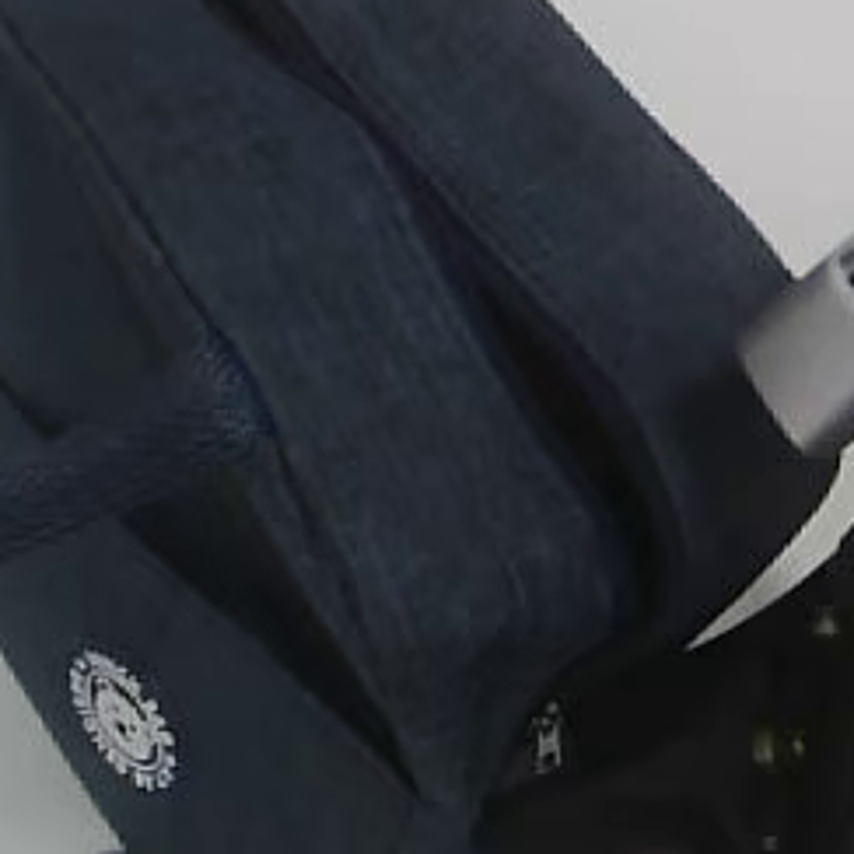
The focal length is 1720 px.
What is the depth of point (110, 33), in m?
0.271
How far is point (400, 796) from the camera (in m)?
0.261
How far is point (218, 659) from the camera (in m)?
0.286
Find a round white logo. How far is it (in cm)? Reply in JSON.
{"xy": [131, 715], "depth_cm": 32.8}
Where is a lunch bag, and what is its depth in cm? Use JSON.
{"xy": [288, 264], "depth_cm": 25.5}
